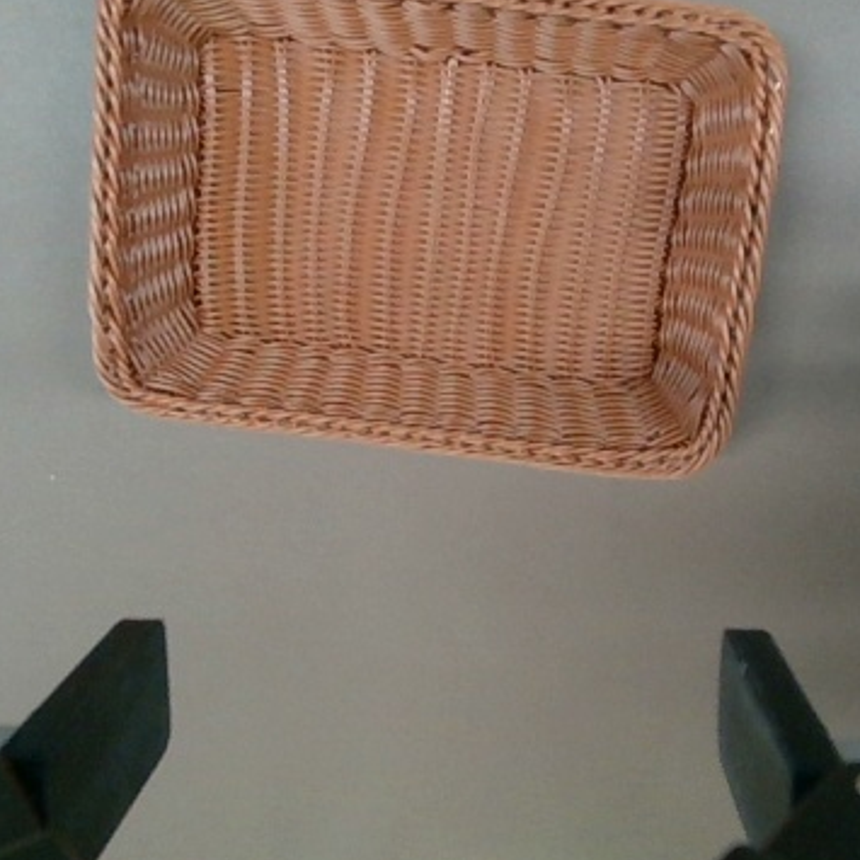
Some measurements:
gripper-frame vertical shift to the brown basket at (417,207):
97 millimetres up.
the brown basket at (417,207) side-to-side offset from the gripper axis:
40 millimetres left.
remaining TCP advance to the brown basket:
383 millimetres.
